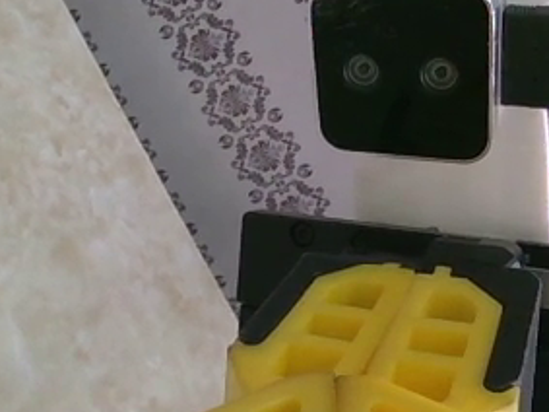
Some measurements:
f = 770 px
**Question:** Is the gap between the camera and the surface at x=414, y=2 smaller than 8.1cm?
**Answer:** no

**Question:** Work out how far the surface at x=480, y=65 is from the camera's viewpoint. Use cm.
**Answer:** 16.2cm

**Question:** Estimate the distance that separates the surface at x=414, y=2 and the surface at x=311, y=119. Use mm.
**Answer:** 552mm

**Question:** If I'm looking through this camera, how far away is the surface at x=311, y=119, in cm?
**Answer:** 71.2cm

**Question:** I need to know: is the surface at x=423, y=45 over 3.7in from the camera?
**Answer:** yes

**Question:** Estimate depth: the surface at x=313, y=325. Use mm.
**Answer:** 146mm

